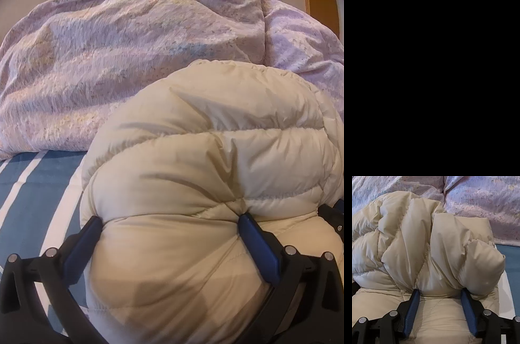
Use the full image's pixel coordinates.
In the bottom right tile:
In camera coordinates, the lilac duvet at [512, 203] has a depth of 15.5 centimetres.
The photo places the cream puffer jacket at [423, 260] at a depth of 10.3 centimetres.
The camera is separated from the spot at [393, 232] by 10.1 centimetres.
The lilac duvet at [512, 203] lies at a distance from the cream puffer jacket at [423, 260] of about 20.2 centimetres.
